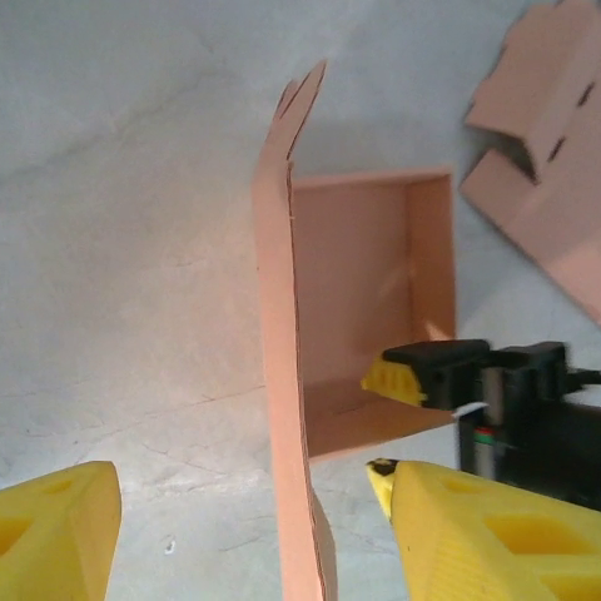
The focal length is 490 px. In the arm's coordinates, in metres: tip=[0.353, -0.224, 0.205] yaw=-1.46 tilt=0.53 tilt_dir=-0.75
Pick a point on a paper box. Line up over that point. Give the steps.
Paper box: pixel (354, 247)
Going straight down, the gripper lands at: (111, 333)
Error right in the image ≈ 0.149 m
Error up in the image ≈ 0.044 m
Image right, in the arm's axes = (cos(yaw), sin(yaw)) = (cos(-1.46), sin(-1.46)) = (0.111, -0.994)
Image up, in the arm's axes = (-sin(yaw), cos(yaw)) = (0.994, 0.111)
Move = error right × image right + error up × image up = 0.149 × (0.111, -0.994) + 0.044 × (0.994, 0.111) = (0.060, -0.143) m
New position = tip + move = (0.353, -0.224) + (0.060, -0.143) = (0.413, -0.367) m
Length of the move = √(0.060² + (-0.143)²) = 0.155 m
Lined up to begin with (within 0.02 m)? 0.155 ≥ 0.02, so no
